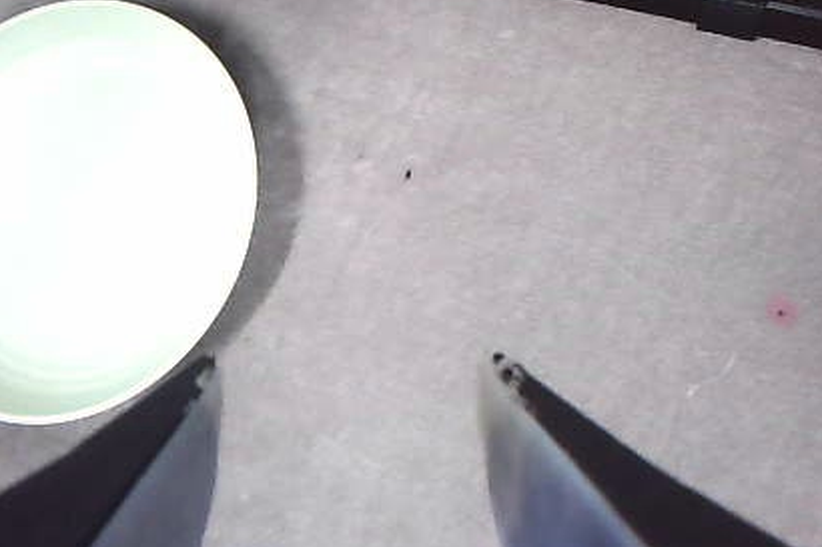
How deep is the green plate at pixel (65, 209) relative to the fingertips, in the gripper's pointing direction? The green plate at pixel (65, 209) is 0.30m ahead.
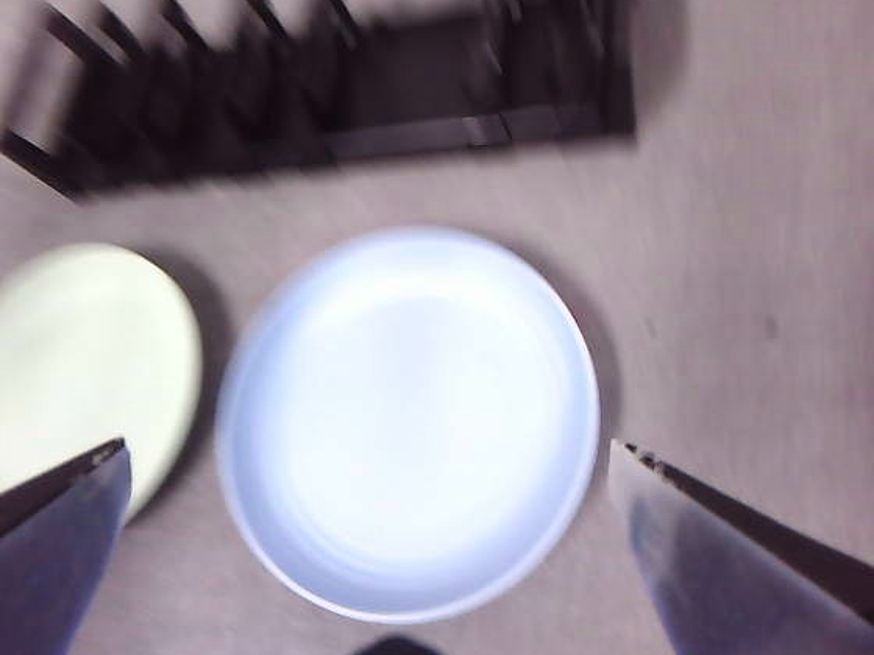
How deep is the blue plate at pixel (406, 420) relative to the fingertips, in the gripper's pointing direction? The blue plate at pixel (406, 420) is 0.22m ahead.
